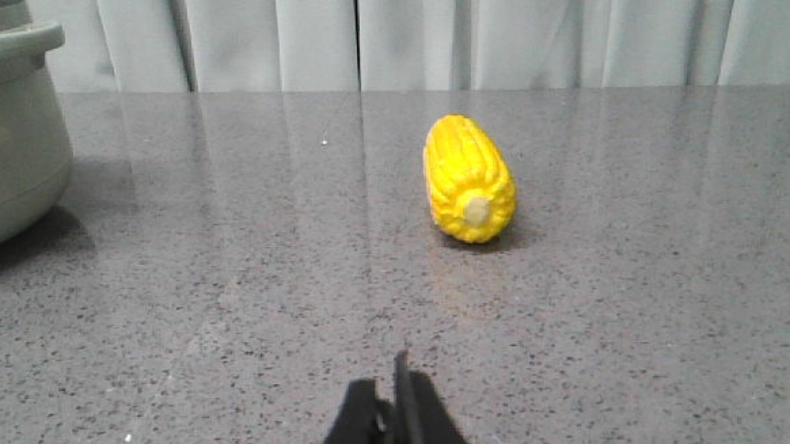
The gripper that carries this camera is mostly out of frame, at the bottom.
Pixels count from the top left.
L/R of the corn at (468, 182) w.r.t. gripper = right
tool tip to the pot at (10, 151) along axis = 25.7 centimeters
gripper advance to level with the corn at (468, 182) = 24.9 centimeters
the pot at (10, 151) lateral offset from jaws = 20.3 centimeters to the left
